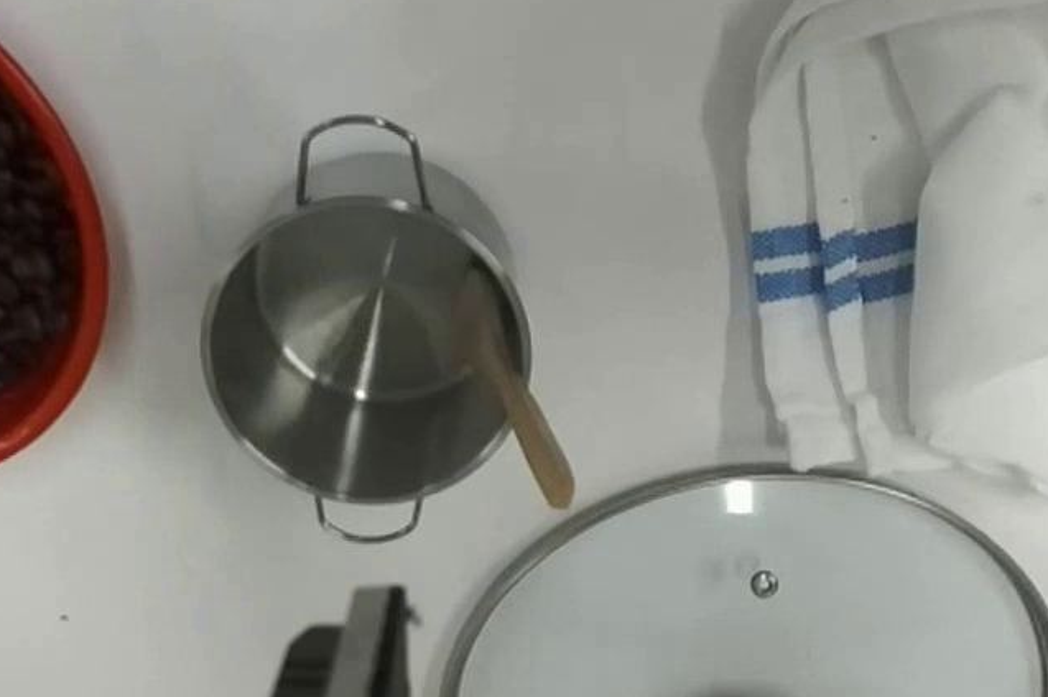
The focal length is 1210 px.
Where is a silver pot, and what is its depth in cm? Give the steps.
Location: (352, 401)
Endpoints: (243, 445), (486, 207)
Size in pixels = √((486 - 243)² + (445 - 207)²) = 340 px
Actual size ≈ 10.8 cm
Distance from the camera = focal length × actual size / size in pixels = 1210 × 10.8 / 340 = 38.4 cm
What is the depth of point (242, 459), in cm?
44.5
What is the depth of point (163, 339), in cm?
42.2
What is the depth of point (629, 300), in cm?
40.7
